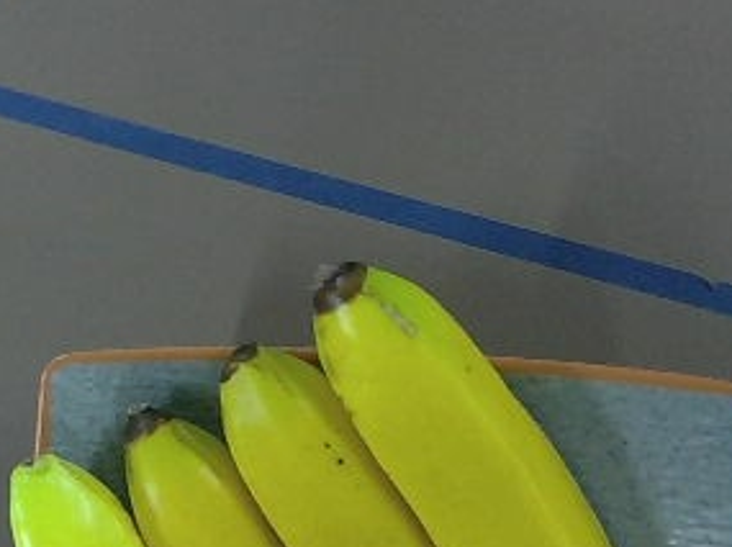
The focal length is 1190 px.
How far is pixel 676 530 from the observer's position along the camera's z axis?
13.86 inches

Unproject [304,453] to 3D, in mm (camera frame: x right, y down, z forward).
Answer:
(-17, 49, 326)

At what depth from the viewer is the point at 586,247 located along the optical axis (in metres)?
0.408

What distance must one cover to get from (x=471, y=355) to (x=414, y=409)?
21 mm

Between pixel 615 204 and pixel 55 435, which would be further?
pixel 615 204

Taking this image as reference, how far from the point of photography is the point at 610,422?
1.147ft

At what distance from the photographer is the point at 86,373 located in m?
0.350

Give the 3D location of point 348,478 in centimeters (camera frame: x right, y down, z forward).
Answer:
(-0.5, 5.6, 32.8)

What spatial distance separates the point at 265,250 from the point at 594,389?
0.125 metres

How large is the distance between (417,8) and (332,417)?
0.156m

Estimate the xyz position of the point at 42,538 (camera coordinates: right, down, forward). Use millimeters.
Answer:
(-90, 74, 327)

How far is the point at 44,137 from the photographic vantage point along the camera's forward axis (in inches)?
16.34

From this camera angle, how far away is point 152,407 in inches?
13.65

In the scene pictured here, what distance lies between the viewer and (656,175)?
1.335ft

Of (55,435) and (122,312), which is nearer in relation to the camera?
(55,435)

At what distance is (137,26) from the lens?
0.414 meters

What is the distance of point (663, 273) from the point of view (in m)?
0.406

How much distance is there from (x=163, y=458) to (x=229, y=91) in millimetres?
139

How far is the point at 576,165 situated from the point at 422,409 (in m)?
0.128

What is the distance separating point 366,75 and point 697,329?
0.454 feet

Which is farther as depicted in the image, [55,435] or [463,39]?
[463,39]
